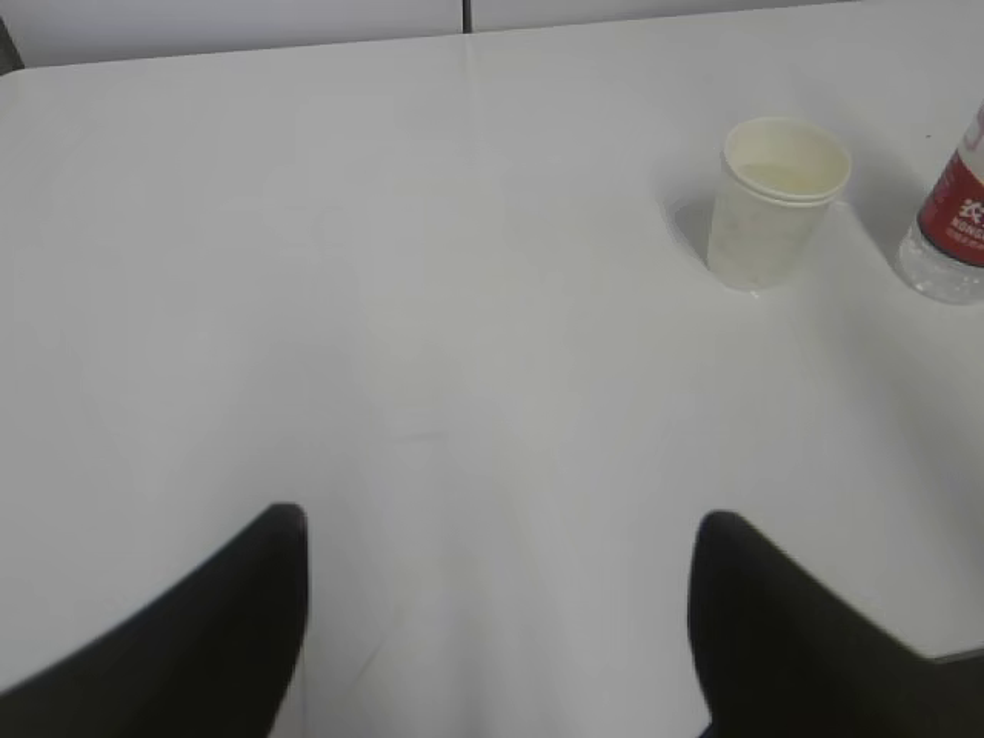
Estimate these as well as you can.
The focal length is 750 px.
Prompt: What distance lies between the cup and the tips of the gripper, in cm? Round it. Reply in plain English.
Response: 36 centimetres away.

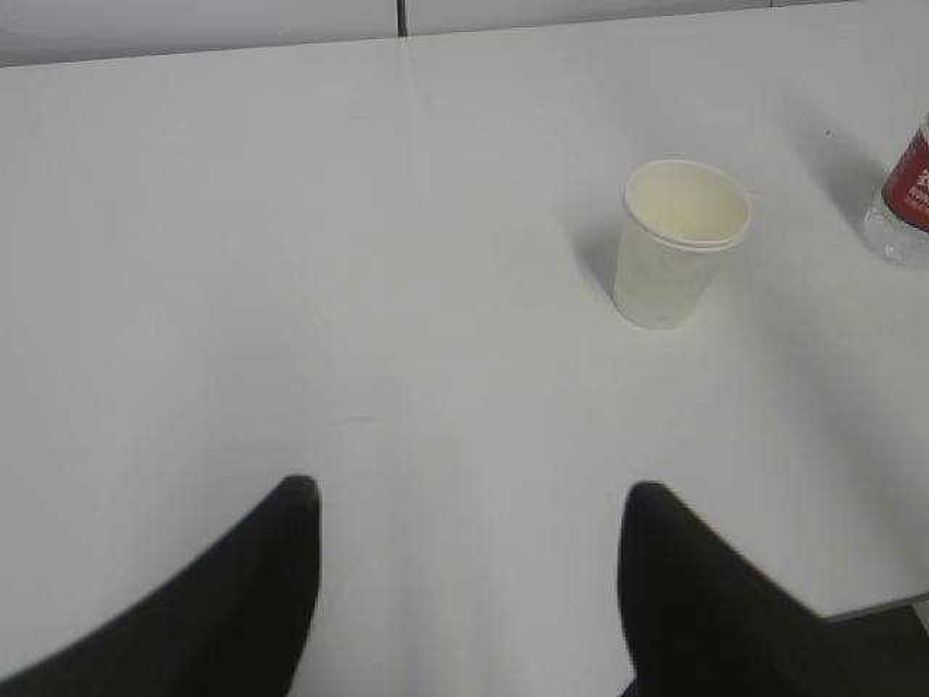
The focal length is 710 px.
Prompt: What distance lies between the cup and the tips of the gripper, in cm? Round it. Reply in plain English.
Response: 33 centimetres away.

